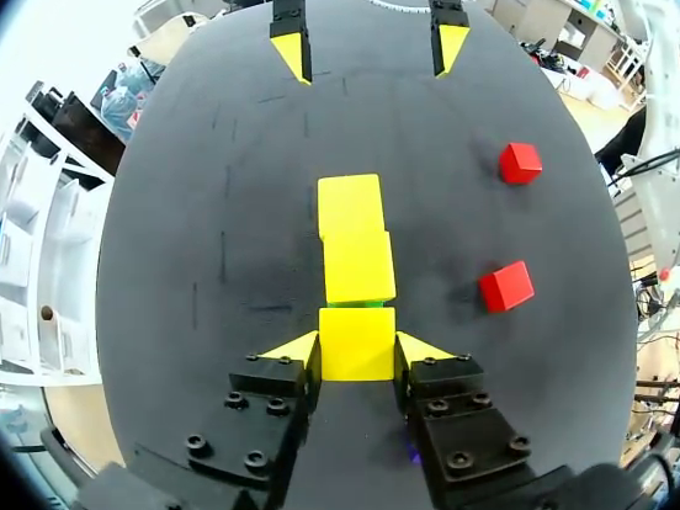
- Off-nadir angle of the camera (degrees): 15
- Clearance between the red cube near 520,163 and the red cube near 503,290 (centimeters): 8.6
